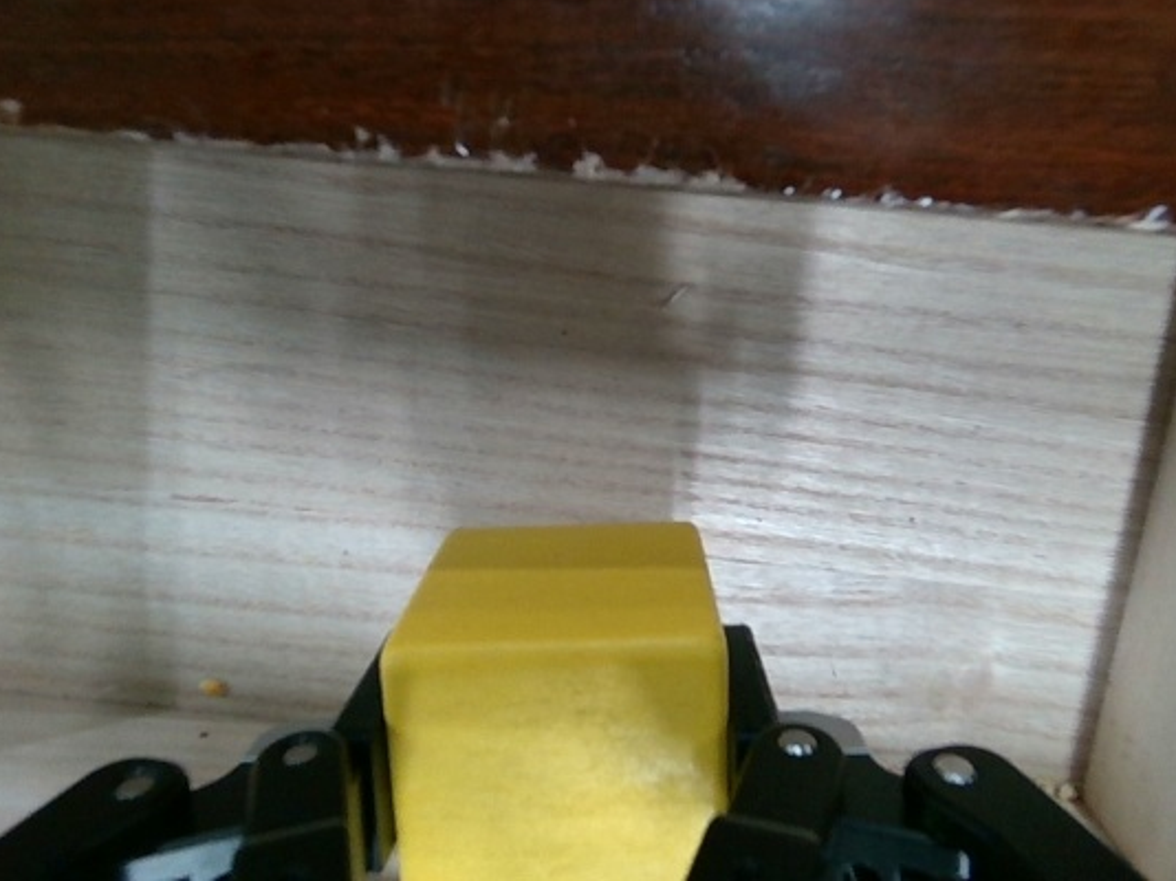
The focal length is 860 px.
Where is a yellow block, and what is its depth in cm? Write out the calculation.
Position in the image: (556, 661)
Edges: (386, 702), (725, 702)
Size in pixels = 725 - 386 = 339 px
Physical size: about 5.0 cm
Distance = focal length * physical size / size in pixels = 860 * 5.0 / 339 = 12.7 cm
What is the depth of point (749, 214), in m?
0.197
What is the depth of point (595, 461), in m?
0.206
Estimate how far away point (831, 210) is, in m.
0.197
